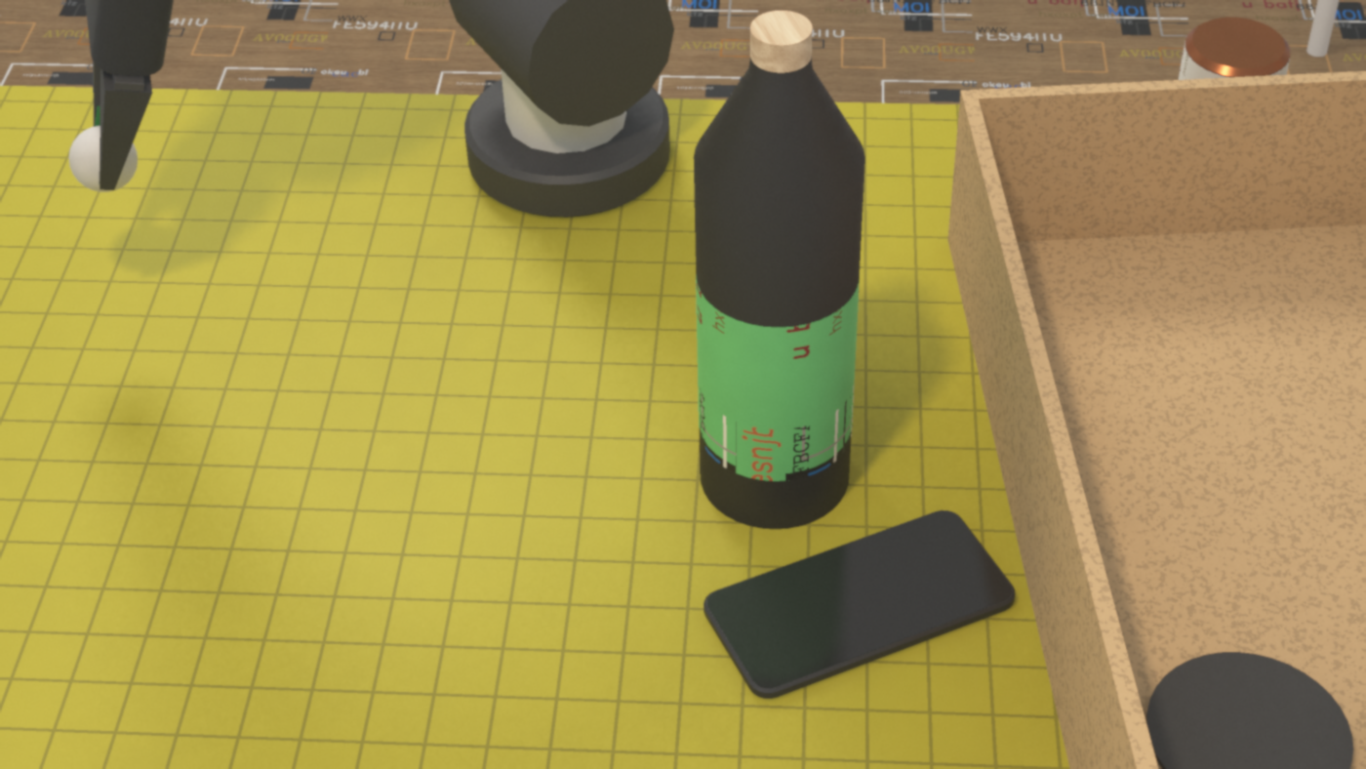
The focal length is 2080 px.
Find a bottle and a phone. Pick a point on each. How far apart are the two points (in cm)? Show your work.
Bottle: at (777, 287), depth ≈ 106.9 cm
Phone: at (857, 603), depth ≈ 114.1 cm
Offset in the image plane ≈ 17.6 cm
Depth offset = 114.1 − 106.9 = 7.2 cm
Distance = √(offset in the image plane² + depth offset²) = √(17.6² + 7.2²) = 19.0 cm
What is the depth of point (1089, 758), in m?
1.021
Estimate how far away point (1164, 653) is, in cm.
111.9
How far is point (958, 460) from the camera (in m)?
1.231
